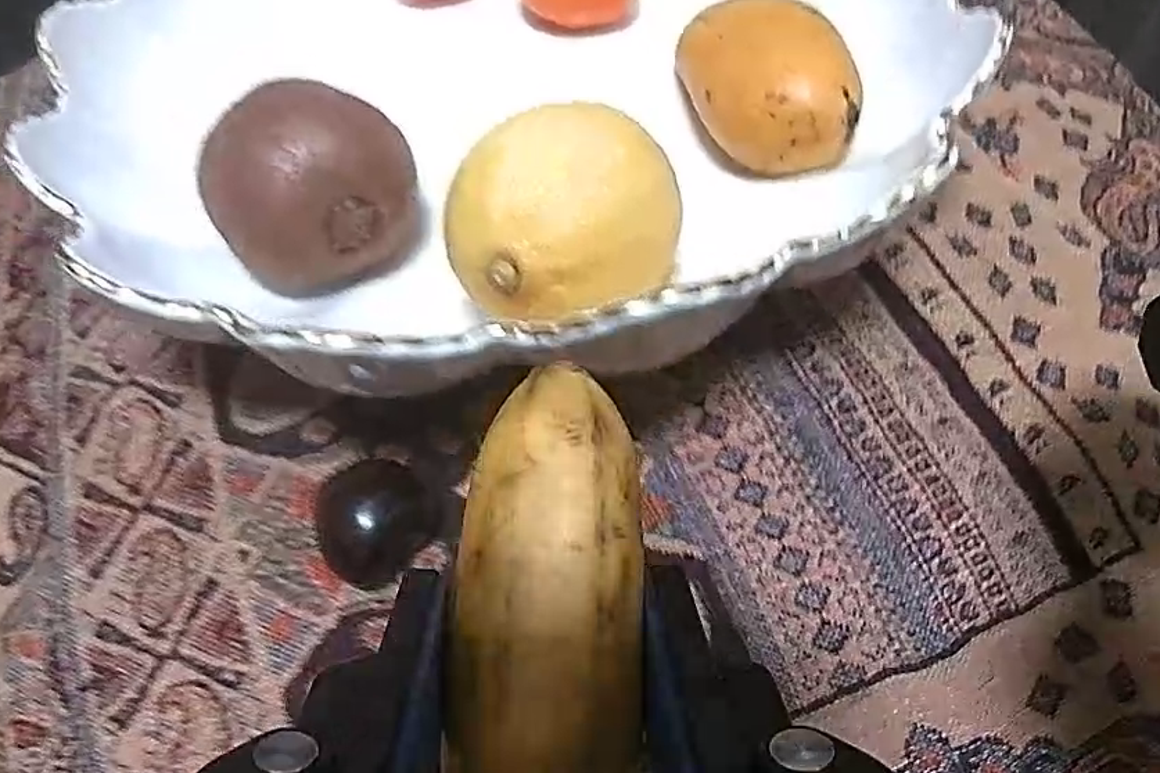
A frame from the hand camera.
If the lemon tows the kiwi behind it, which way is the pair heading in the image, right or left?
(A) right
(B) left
(A)
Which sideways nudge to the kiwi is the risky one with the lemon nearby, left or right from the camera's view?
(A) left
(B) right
(B)
